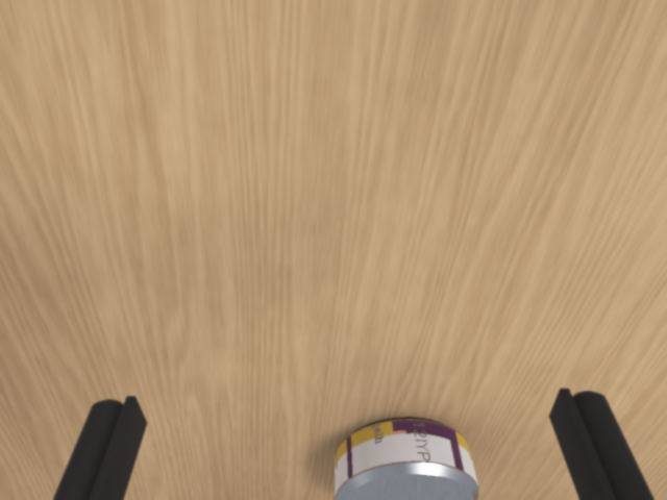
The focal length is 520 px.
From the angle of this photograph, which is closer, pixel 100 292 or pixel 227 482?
pixel 100 292

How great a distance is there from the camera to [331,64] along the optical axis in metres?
0.18

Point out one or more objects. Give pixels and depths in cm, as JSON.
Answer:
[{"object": "can", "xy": [404, 463], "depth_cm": 28.2}]

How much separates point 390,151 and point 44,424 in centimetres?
26.4

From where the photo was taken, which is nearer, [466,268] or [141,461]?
[466,268]

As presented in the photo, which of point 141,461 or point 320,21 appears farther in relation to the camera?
point 141,461

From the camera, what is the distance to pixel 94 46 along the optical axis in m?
0.17

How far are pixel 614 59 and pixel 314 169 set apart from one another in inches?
4.37

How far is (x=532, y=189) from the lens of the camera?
0.21m

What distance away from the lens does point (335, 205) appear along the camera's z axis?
0.21m

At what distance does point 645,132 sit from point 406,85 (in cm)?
9.3

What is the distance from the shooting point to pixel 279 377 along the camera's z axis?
0.929ft

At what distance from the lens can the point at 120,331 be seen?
10.17 inches

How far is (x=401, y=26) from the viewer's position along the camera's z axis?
169mm

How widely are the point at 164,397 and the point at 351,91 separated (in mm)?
205

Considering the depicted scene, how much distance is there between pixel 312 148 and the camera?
0.20 m

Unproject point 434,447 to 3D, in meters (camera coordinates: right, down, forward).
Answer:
(0.056, 0.111, 0.291)

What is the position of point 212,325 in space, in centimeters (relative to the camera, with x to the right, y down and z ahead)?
(-6.0, 3.7, 25.6)
